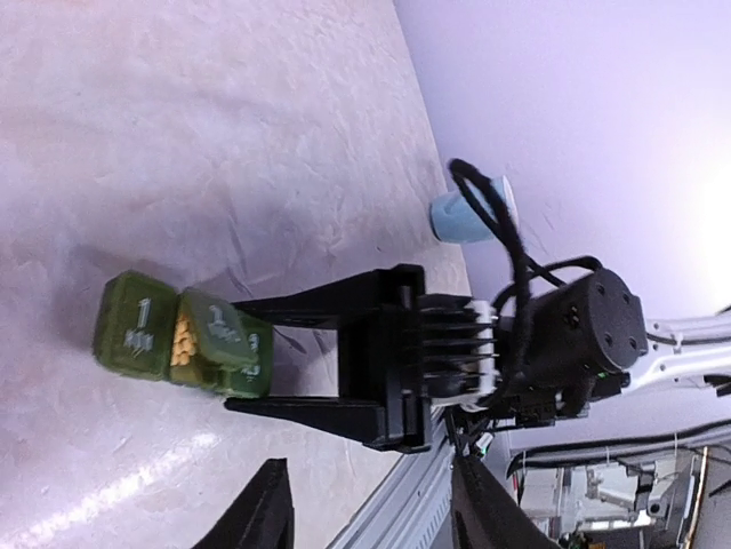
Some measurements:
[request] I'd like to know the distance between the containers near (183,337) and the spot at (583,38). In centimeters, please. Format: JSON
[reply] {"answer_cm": 77}
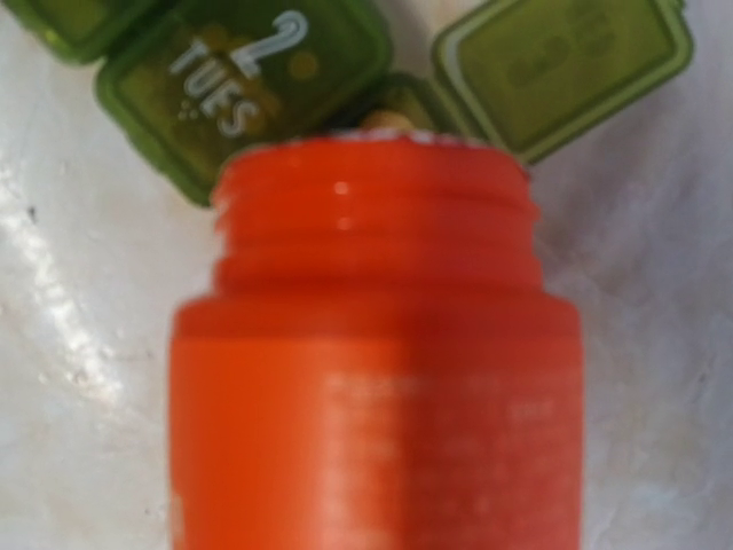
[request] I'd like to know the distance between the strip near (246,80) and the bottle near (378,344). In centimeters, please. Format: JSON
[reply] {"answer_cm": 5}
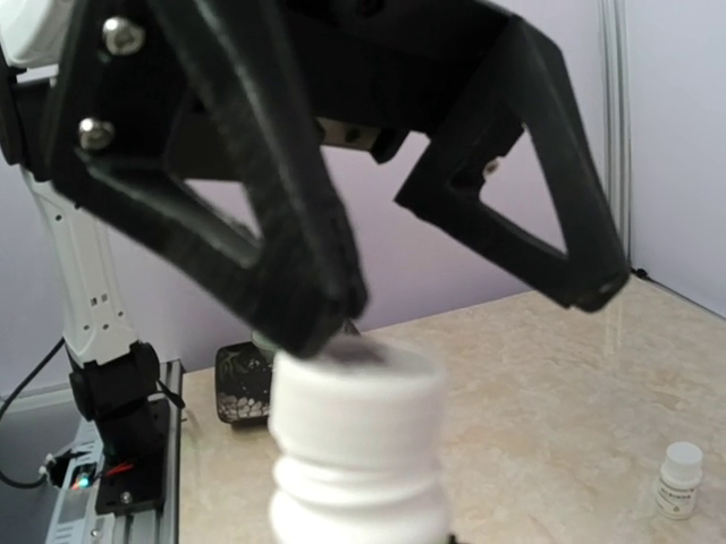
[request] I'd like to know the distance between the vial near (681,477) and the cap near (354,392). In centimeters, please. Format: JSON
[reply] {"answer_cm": 44}
